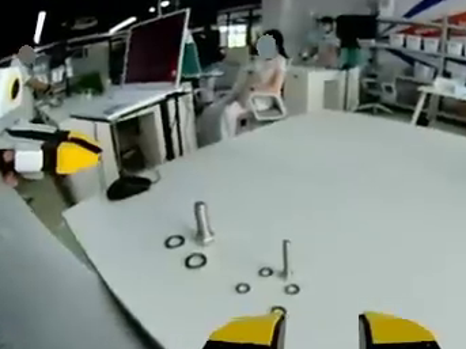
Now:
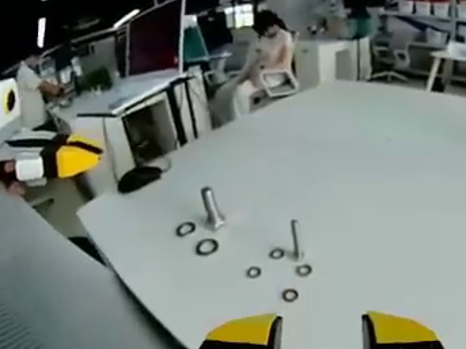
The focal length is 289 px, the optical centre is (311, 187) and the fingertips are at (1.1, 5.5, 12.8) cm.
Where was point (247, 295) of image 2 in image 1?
[236, 309]
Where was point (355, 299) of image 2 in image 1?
[342, 317]
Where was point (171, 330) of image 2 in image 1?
[160, 342]
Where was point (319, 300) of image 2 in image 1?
[308, 319]
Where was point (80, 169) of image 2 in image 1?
[79, 167]
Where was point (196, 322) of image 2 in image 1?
[185, 334]
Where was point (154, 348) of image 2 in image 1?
out of view
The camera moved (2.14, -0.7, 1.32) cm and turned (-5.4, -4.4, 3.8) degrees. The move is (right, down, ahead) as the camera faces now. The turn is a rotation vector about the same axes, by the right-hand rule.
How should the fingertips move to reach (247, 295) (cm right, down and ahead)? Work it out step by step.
Same point in image 1: (236, 309)
Lens distortion: too large to triangulate
Depth by eye ~ 32.0 cm
Right of the camera ~ -7.5 cm
Down from the camera ~ 12.7 cm
Offset = (right, down, depth) - fingertips = (-7.5, 12.7, 32.0) - (1.1, 5.5, 12.8) = (-8.6, 7.2, 19.2) cm
Between the fingers? no
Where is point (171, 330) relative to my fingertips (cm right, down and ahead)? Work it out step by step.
Same point in image 1: (160, 342)
Lens distortion: too large to triangulate
Depth by eye ~ 27.4 cm
Right of the camera ~ -16.0 cm
Down from the camera ~ 16.4 cm
Offset = (right, down, depth) - fingertips = (-16.0, 16.4, 27.4) - (1.1, 5.5, 12.8) = (-17.1, 10.9, 14.6) cm
Between the fingers? no
